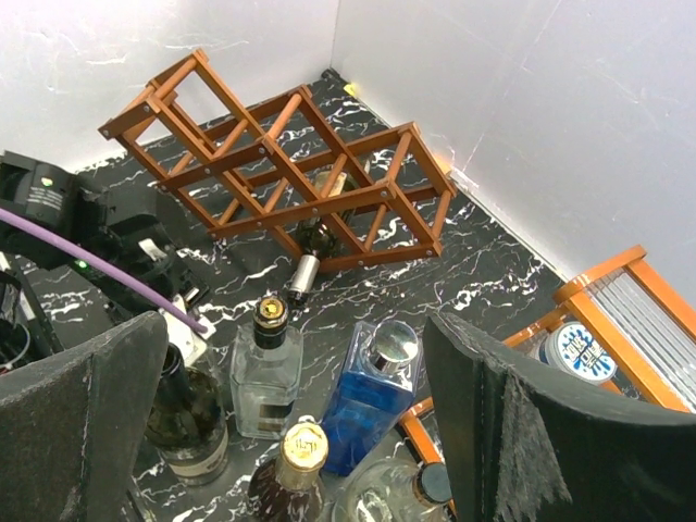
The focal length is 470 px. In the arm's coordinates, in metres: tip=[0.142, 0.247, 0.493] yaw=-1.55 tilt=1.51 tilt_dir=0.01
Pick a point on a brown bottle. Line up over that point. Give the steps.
Brown bottle: pixel (286, 484)
Going straight down, the gripper lands at: (278, 462)
Error right in the image ≈ 0.006 m
Error up in the image ≈ -0.006 m
Image right, in the arm's axes = (cos(yaw), sin(yaw)) = (cos(-1.55), sin(-1.55)) = (0.021, -1.000)
Image up, in the arm's axes = (-sin(yaw), cos(yaw)) = (1.000, 0.021)
Move = error right * image right + error up * image up = 0.006 * (0.021, -1.000) + (-0.006) * (1.000, 0.021) = (-0.006, -0.006) m
New position = tip + move = (0.142, 0.247) + (-0.006, -0.006) = (0.136, 0.241) m
Distance to move = sqrt((-0.006)^2 + (-0.006)^2) = 0.008 m
Lined up before the move (within 0.02 m)? 0.008 < 0.02, so yes
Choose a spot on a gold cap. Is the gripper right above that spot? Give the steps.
Gold cap: pixel (305, 445)
Going straight down, the gripper lands at: (278, 462)
Error right in the image ≈ 0.015 m
Error up in the image ≈ 0.007 m
Image right, in the arm's axes = (cos(yaw), sin(yaw)) = (cos(-1.55), sin(-1.55)) = (0.021, -1.000)
Image up, in the arm's axes = (-sin(yaw), cos(yaw)) = (1.000, 0.021)
Move = error right * image right + error up * image up = 0.015 * (0.021, -1.000) + 0.007 * (1.000, 0.021) = (0.007, -0.015) m
New position = tip + move = (0.142, 0.247) + (0.007, -0.015) = (0.149, 0.232) m
Distance to move = sqrt(0.007^2 + (-0.015)^2) = 0.017 m
Lined up (within 0.02 m)? 0.017 < 0.02, so yes
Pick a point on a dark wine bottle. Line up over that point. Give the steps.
Dark wine bottle: pixel (186, 423)
Going straight down, the gripper lands at: (278, 462)
Error right in the image ≈ -0.078 m
Error up in the image ≈ 0.058 m
Image right, in the arm's axes = (cos(yaw), sin(yaw)) = (cos(-1.55), sin(-1.55)) = (0.021, -1.000)
Image up, in the arm's axes = (-sin(yaw), cos(yaw)) = (1.000, 0.021)
Move = error right * image right + error up * image up = -0.078 * (0.021, -1.000) + 0.058 * (1.000, 0.021) = (0.056, 0.079) m
New position = tip + move = (0.142, 0.247) + (0.056, 0.079) = (0.198, 0.326) m
Distance to move = sqrt(0.056^2 + 0.079^2) = 0.097 m
Lined up before the move (within 0.02 m)? 0.097 >= 0.02, so no
